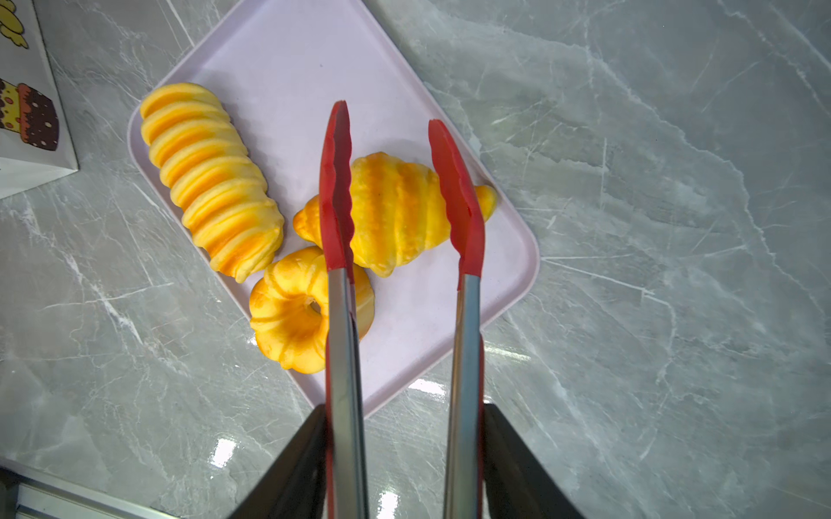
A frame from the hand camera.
Input: Moving the lilac tray at [290, 56] the greatest distance sideways to touch a side border, which border, right or left, would it touch?
Output: Right.
Input: With pixel x increasing to the right, is the image centre's x minus the croissant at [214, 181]'s x-coordinate negative or positive?
Output: Positive.
